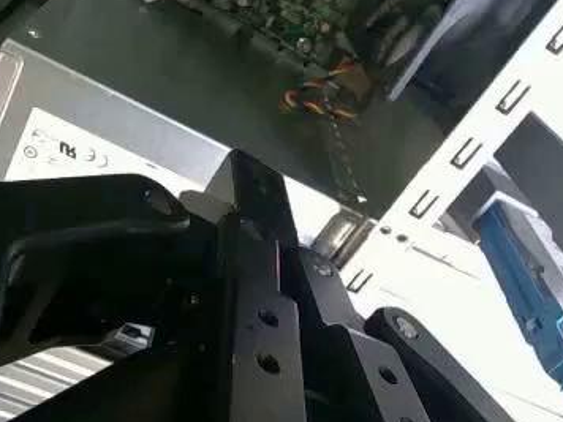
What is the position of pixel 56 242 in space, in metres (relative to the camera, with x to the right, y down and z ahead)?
(-0.033, 0.005, 0.088)

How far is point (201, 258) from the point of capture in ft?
0.37

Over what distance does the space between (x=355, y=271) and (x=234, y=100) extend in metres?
0.09

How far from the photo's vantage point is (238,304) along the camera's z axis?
0.09 meters

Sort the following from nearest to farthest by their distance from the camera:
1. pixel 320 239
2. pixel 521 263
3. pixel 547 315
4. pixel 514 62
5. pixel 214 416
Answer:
pixel 214 416
pixel 514 62
pixel 320 239
pixel 547 315
pixel 521 263

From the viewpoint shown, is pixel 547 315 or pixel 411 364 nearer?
pixel 411 364

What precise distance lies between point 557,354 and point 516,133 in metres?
0.12

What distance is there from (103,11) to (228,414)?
22.8 cm

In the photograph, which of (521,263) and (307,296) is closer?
(307,296)

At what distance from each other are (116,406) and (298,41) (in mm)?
298

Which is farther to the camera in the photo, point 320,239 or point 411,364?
point 320,239

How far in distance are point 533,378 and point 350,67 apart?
0.33m

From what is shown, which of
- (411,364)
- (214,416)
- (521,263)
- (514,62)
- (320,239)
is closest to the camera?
(214,416)

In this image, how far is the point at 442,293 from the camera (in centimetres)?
46.0

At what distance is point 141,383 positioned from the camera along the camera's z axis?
78 mm

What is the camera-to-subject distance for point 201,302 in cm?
10.0

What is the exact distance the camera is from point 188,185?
225 mm

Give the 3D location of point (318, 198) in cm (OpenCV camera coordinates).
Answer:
(1.3, -0.5, 23.1)

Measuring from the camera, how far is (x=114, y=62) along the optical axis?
0.22m

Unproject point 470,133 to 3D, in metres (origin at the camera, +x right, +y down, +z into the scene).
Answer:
(0.059, -0.025, 0.204)

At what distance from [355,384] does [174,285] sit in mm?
38

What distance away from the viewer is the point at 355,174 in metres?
0.26

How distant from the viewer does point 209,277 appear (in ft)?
0.34
